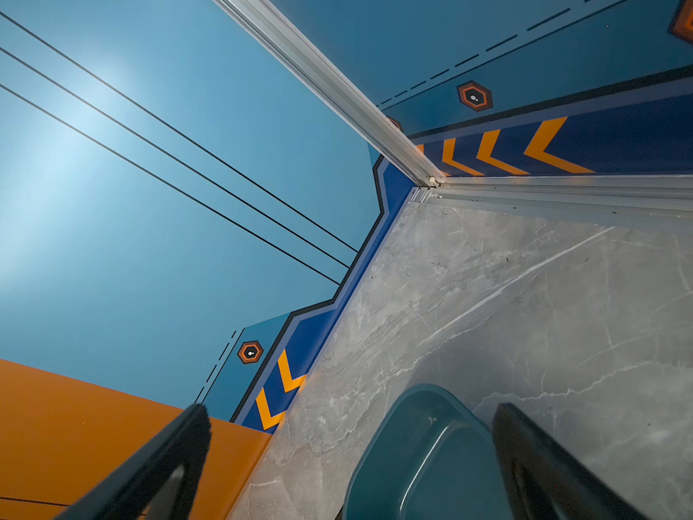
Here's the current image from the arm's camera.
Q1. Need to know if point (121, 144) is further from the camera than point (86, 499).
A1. yes

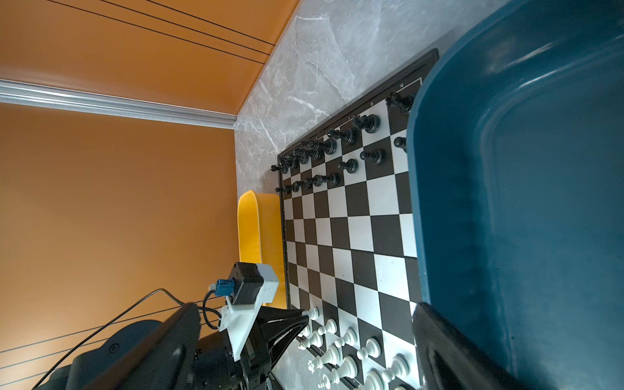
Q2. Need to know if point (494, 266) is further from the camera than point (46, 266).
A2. no

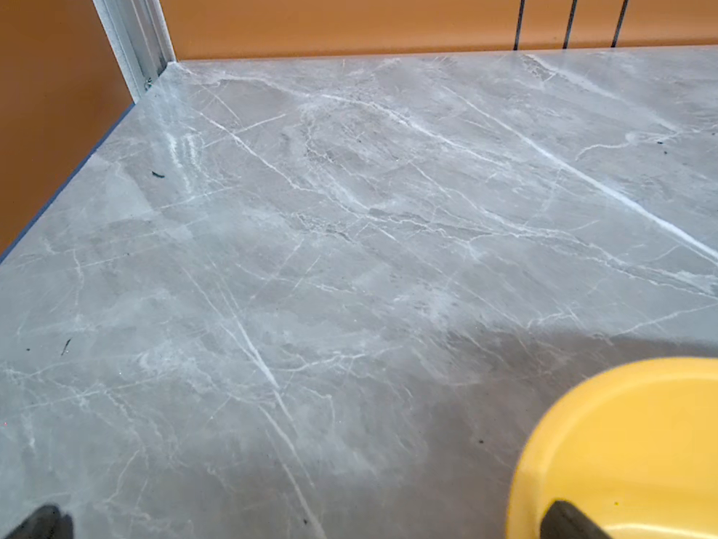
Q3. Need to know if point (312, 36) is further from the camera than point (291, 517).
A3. yes

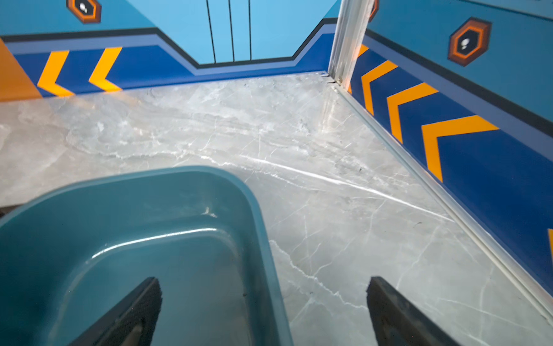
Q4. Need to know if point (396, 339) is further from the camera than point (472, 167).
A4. no

